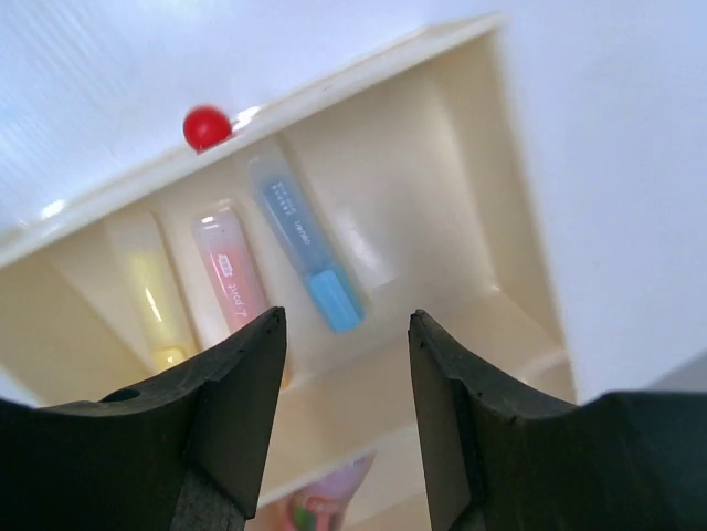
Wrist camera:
Query: Is the gripper going to be short of the pink-red stick near [227, 271] even after moving 10 centimetres in the direction it points? (yes/no)
Result: no
Query: Right or left: which way to slide the gripper toward the pink-red stick near [227, 271]?
Result: left
Query: Would the tool's pointing direction hit within 3 centimetres of the tray near [442, 166]? (yes/no)
Result: no
Query: Is the yellow stick near [152, 297] sitting left or right of the fingertips?
Result: left
Query: how far do the fingers have to go forward to get to the tray near [442, 166]
Measure in cm. A rough figure will do.
Result: 11
Query: Does the ray from the fingers go within 3 centimetres of the light blue stick near [302, 241]? (yes/no)
Result: no
Query: What is the depth gap between the gripper fingertips and the light blue stick near [302, 241], along the approach direction only? Measure in cm. A rough figure will do.
Result: 7
